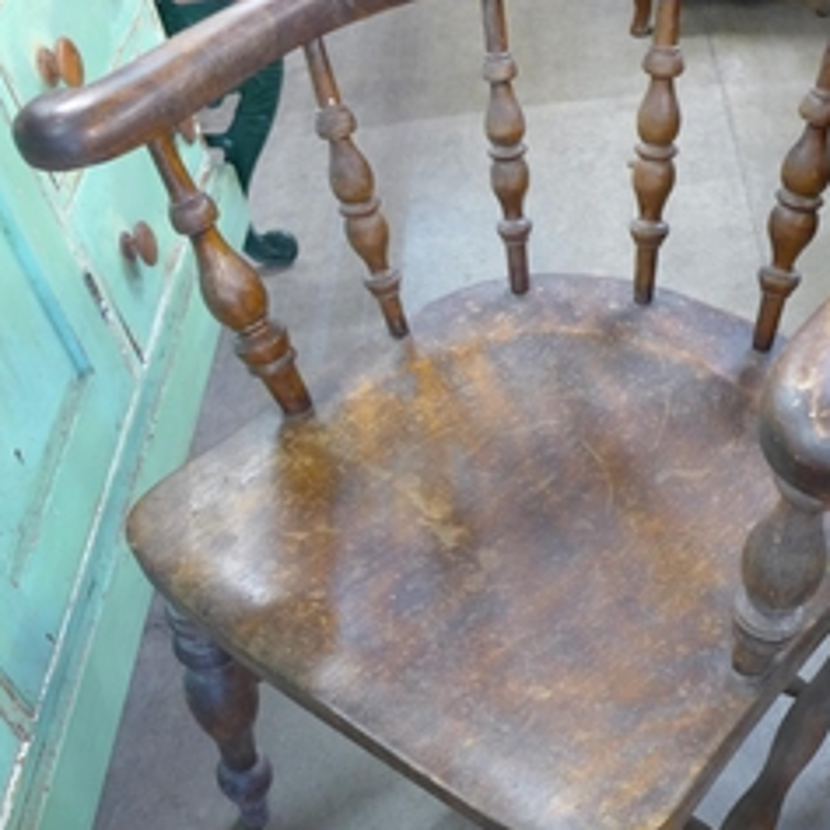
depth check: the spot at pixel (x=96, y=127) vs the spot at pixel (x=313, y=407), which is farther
spot at pixel (x=313, y=407)
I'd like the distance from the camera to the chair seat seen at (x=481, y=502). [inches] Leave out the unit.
39.2
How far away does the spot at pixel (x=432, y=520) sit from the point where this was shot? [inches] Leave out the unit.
38.8
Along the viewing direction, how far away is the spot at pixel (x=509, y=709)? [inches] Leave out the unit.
34.7
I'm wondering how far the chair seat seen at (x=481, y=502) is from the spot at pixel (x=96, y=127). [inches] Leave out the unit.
13.1
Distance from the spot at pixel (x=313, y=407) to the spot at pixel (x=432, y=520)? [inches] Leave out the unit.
5.5
